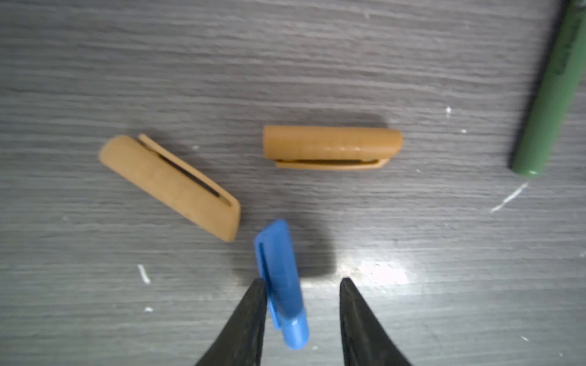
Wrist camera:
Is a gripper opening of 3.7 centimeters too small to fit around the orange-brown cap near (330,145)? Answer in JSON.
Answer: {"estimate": false}
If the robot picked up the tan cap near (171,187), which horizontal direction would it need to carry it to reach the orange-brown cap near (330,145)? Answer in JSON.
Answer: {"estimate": "right"}
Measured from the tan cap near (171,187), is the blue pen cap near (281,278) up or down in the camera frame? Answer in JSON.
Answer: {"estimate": "down"}
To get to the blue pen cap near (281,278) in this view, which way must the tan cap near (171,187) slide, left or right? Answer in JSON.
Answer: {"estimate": "right"}
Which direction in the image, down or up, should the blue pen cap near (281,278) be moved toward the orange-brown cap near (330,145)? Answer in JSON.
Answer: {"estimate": "up"}
